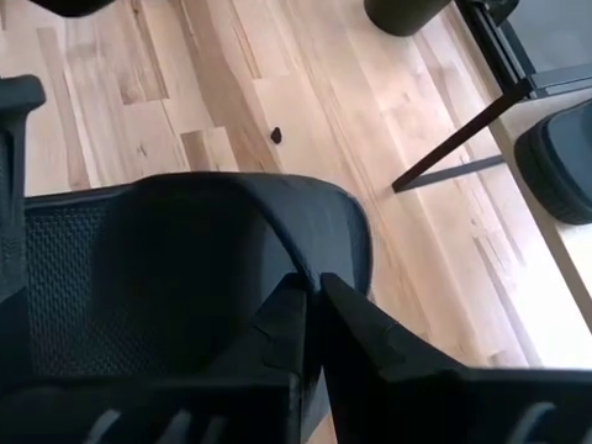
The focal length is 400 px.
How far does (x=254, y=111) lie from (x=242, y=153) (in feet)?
0.165

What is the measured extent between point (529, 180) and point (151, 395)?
0.936 ft

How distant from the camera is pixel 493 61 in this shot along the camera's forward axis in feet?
1.708

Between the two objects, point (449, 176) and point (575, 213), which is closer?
point (575, 213)

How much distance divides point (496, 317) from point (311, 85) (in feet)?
1.009

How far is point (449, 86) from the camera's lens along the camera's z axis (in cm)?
49.3

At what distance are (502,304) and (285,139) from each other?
0.278 meters

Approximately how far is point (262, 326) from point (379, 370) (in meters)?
0.024

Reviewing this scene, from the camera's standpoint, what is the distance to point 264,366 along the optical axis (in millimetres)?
61

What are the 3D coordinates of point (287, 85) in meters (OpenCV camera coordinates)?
(-0.009, -0.145, 0.428)

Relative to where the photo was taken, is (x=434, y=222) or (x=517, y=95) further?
(x=434, y=222)

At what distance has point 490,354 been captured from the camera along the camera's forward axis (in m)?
0.398

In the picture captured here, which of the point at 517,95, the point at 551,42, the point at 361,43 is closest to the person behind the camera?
the point at 517,95

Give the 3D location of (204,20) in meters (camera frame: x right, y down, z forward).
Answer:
(-0.099, -0.216, 0.424)

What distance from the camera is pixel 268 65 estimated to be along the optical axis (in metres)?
0.429

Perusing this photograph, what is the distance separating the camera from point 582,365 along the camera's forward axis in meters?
0.425

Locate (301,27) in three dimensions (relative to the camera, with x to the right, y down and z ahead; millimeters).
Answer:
(6, -222, 458)

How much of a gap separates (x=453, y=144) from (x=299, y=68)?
0.634 ft

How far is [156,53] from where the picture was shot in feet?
1.298

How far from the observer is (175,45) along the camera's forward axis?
40.5 centimetres

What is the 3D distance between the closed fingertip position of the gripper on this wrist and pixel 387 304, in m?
0.291

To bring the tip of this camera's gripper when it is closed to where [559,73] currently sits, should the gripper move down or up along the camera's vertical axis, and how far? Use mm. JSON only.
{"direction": "up", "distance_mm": 121}

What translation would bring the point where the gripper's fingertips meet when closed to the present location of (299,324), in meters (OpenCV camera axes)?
(-0.005, 0.001, -0.034)

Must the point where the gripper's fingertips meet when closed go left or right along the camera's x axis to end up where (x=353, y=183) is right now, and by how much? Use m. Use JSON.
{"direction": "right", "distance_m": 0.053}

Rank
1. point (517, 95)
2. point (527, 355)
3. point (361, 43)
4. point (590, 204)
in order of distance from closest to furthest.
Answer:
point (590, 204) → point (517, 95) → point (527, 355) → point (361, 43)

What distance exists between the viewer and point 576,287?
0.873ft

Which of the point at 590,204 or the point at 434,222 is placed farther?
the point at 434,222
